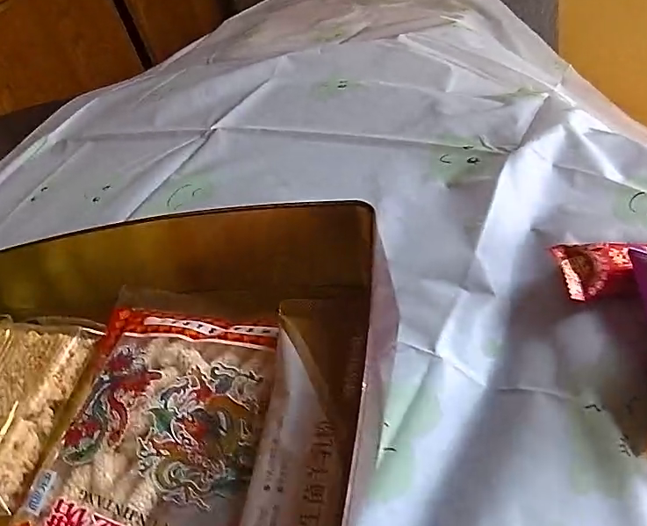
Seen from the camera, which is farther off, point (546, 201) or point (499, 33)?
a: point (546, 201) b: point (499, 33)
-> b
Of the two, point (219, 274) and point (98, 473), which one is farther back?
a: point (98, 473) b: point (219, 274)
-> b
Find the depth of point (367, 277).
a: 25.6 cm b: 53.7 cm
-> a
